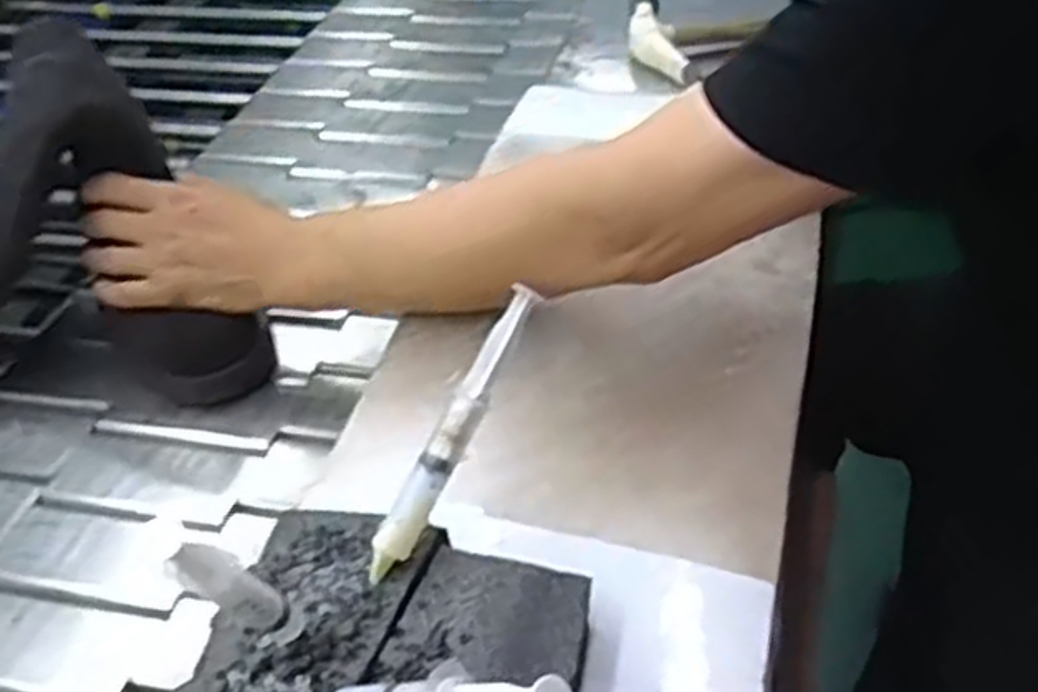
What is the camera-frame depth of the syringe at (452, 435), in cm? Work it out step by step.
Edges: (532, 290), (371, 585)
Actual size across the line of sight ≈ 15.2 cm
Apparent size = √((532 − 371)² + (585 − 290)²) = 336 px
Focal length ≈ 1080 px
Distance from the camera = focal length × actual size ÷ apparent size = 1080 × 15.2 ÷ 336 = 48.9 cm
